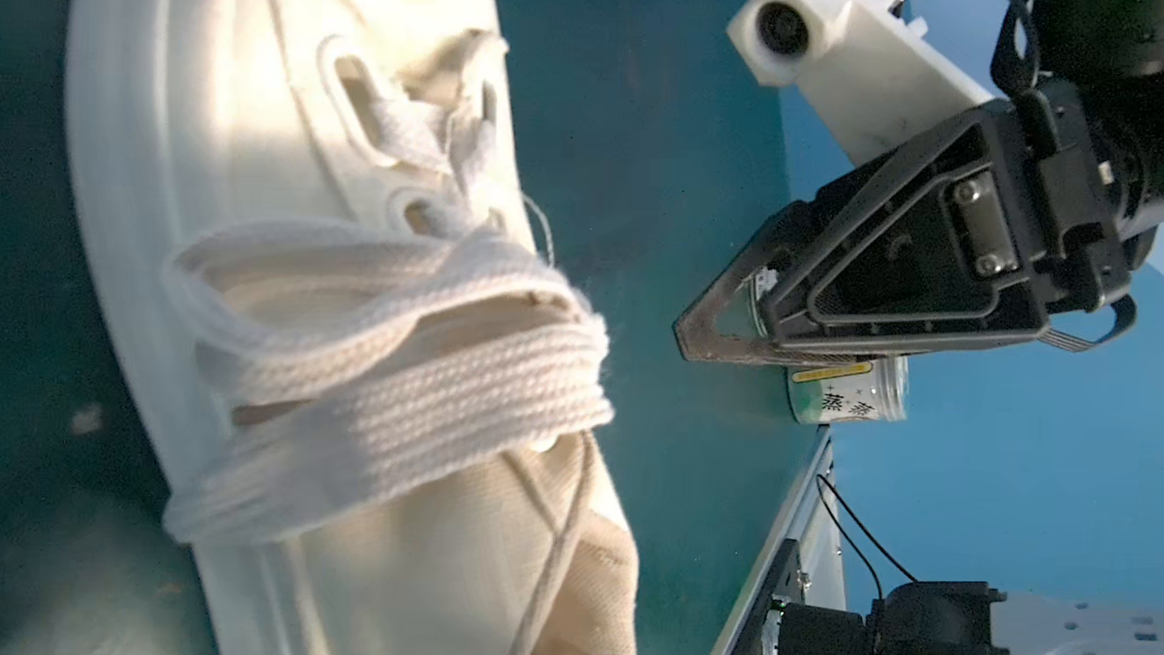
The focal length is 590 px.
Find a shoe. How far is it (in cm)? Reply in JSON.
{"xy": [357, 350], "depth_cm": 9.0}
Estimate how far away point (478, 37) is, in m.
0.138
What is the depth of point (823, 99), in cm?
21.6
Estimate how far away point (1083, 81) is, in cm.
20.0
